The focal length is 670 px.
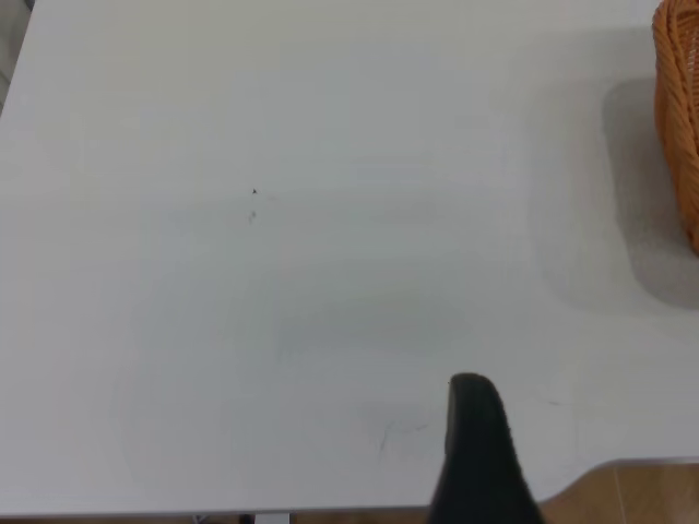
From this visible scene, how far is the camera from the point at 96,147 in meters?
0.535

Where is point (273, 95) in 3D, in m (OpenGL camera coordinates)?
(-0.069, 0.144, -0.552)

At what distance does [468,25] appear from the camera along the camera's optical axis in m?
0.579

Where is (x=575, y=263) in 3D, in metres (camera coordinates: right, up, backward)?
(0.153, 0.005, -0.472)

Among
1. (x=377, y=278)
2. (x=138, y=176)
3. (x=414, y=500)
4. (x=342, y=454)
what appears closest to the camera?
(x=414, y=500)

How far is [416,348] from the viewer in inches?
17.64

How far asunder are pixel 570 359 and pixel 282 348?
19.1cm

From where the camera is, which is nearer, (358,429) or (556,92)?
(358,429)

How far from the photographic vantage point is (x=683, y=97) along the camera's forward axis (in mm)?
428

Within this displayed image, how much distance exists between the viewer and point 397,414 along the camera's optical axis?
0.429 meters

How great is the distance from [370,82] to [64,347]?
1.021 ft

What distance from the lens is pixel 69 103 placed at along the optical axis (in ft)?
1.827

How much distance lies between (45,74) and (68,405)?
0.968 feet

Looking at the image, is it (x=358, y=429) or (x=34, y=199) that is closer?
(x=358, y=429)

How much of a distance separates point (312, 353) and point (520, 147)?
8.96 inches

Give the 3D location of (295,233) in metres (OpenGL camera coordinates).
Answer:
(-0.046, 0.027, -0.493)

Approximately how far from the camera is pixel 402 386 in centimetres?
43.6

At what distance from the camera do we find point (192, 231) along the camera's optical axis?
49.7 cm

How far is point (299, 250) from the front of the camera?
0.486 meters

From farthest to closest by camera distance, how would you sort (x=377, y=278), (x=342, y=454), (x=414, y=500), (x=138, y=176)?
1. (x=138, y=176)
2. (x=377, y=278)
3. (x=342, y=454)
4. (x=414, y=500)

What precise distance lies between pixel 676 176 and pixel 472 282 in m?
0.161

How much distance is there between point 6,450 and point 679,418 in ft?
1.396

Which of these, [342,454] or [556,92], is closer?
[342,454]
